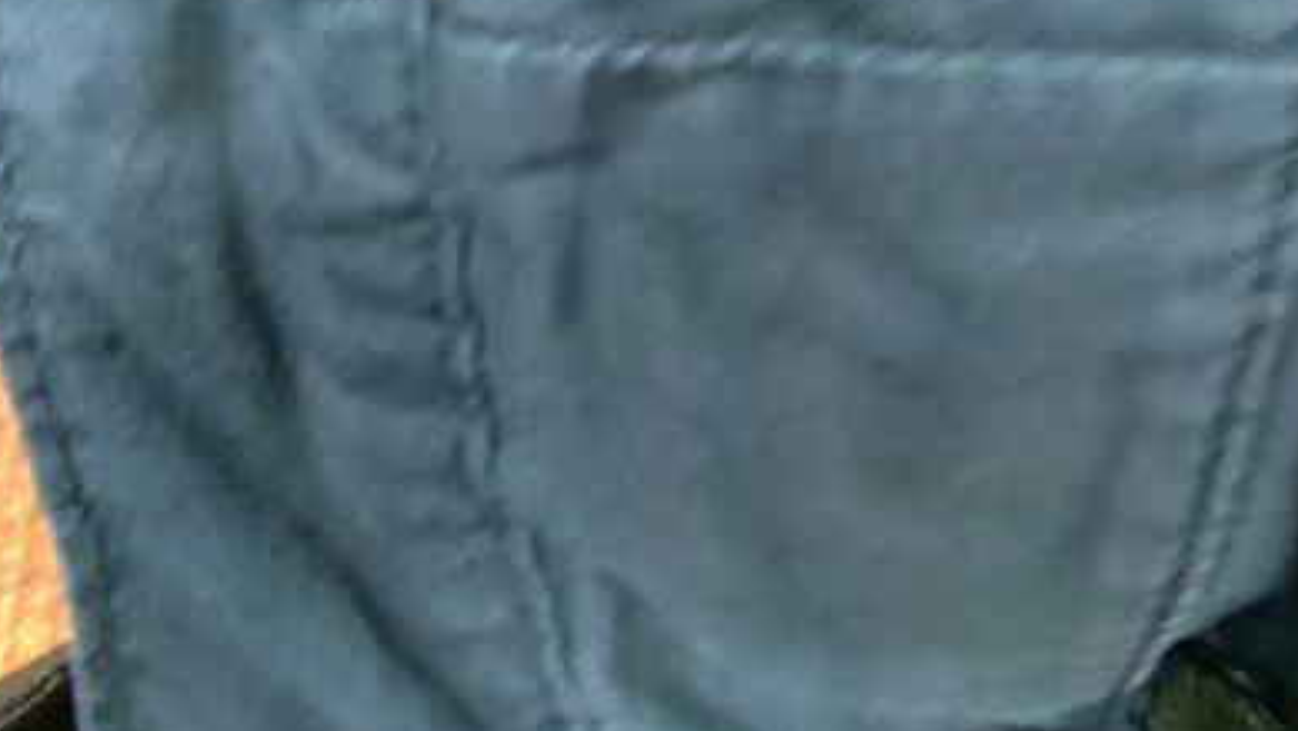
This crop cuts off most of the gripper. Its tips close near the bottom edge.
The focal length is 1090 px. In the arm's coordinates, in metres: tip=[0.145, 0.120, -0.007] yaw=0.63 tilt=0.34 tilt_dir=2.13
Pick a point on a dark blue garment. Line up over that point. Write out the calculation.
Dark blue garment: at (782, 275)
Going straight down, the gripper lands at: (636, 696)
Gap right in the picture ≈ 0.010 m
Gap up in the picture ≈ 0.039 m
Picture right, in the arm's axes = (cos(yaw), sin(yaw)) = (cos(0.63), sin(0.63)) = (0.808, 0.589)
Picture up, in the arm's axes = (-sin(yaw), cos(yaw)) = (-0.589, 0.808)
Move = gap right × picture right + gap up × picture up = 0.010 × (0.808, 0.589) + 0.039 × (-0.589, 0.808) = (-0.015, 0.037) m
Target = tip + move = (0.145, 0.120) + (-0.015, 0.037) = (0.130, 0.157) m
Distance to move = √((-0.015)² + 0.037²) = 0.040 m
Lined up to begin with (within 0.02 m)? 0.040 ≥ 0.02, so no
